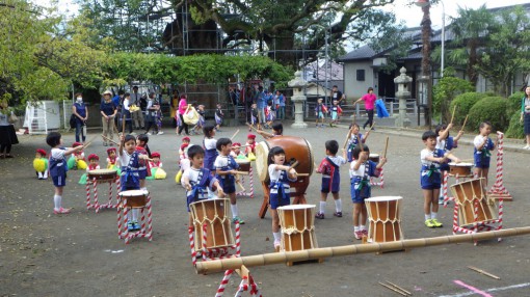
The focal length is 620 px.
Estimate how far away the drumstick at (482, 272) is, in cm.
719.1
